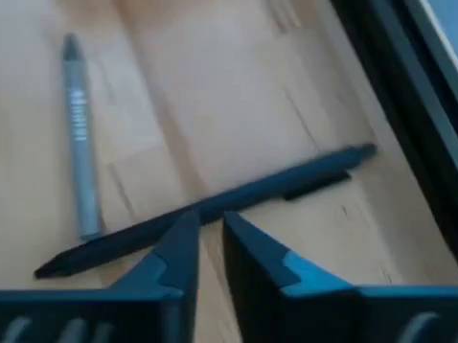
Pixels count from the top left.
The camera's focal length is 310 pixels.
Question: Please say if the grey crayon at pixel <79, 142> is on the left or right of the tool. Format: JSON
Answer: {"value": "left"}

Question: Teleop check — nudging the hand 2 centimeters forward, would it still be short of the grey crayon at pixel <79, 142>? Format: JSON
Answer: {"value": true}

